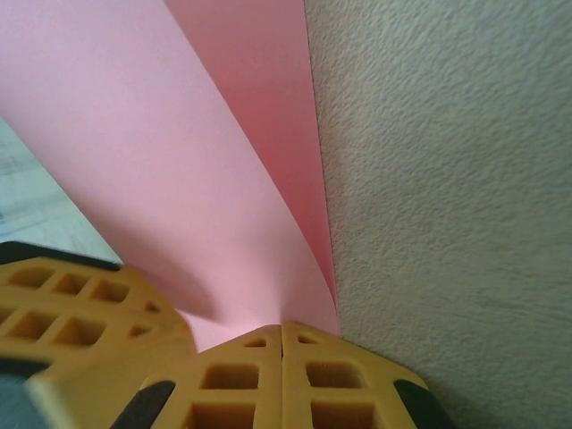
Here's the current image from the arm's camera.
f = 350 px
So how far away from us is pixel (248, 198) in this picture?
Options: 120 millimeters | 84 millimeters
84 millimeters
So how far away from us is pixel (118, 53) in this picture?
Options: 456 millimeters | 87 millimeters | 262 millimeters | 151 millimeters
87 millimeters
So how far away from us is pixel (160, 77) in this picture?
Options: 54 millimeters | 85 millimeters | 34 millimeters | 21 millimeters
85 millimeters
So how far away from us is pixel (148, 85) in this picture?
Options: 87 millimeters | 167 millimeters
87 millimeters
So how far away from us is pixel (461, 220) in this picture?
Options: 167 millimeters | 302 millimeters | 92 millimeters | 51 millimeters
51 millimeters
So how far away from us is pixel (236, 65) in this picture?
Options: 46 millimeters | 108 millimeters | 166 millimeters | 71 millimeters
71 millimeters
